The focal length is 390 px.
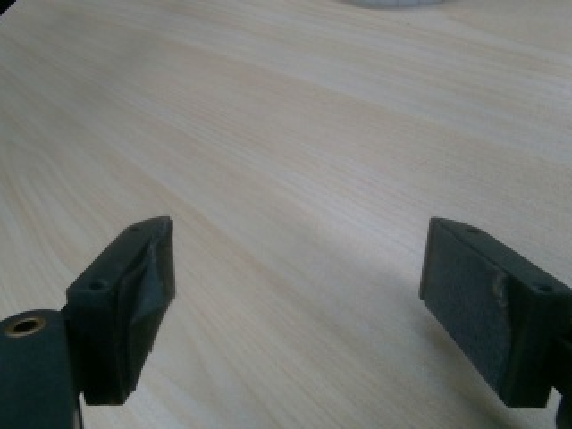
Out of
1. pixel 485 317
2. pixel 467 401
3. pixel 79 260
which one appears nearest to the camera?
pixel 485 317

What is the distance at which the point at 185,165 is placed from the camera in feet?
0.63

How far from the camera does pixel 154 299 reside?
0.08m

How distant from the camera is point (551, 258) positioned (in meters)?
0.12

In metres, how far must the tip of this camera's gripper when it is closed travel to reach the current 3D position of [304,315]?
0.04

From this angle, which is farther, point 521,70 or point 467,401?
point 521,70

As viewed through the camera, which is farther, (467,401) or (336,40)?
(336,40)

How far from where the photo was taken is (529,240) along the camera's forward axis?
123mm

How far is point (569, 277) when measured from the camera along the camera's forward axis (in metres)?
0.12

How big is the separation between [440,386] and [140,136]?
189 mm

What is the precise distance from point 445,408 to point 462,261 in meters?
0.05

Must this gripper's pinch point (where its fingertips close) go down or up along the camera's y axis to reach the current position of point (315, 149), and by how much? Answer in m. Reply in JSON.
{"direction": "up", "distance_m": 0.034}

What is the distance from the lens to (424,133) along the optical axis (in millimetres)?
153

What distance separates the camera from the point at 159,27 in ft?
0.88

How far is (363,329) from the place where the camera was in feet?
0.42

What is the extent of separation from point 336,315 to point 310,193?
0.165ft

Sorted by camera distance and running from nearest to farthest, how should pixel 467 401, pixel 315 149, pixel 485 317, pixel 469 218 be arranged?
1. pixel 485 317
2. pixel 467 401
3. pixel 469 218
4. pixel 315 149

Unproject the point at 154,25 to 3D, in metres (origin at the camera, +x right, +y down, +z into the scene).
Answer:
(-0.094, -0.135, 0.272)

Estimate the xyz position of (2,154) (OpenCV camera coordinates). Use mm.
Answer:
(-206, -44, 268)

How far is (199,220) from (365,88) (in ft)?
0.31

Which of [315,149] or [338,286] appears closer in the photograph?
[338,286]

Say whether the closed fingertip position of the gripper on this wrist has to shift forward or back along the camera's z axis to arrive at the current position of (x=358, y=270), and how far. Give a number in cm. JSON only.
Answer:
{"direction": "forward", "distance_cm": 2.4}

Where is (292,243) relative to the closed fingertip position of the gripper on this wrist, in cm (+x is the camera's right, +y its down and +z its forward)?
(0.0, 0.5, 3.8)

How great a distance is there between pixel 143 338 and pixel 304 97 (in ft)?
0.46

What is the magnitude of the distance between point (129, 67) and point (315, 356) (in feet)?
0.75

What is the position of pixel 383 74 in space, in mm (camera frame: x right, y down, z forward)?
(43, -62, 174)

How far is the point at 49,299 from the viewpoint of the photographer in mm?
182
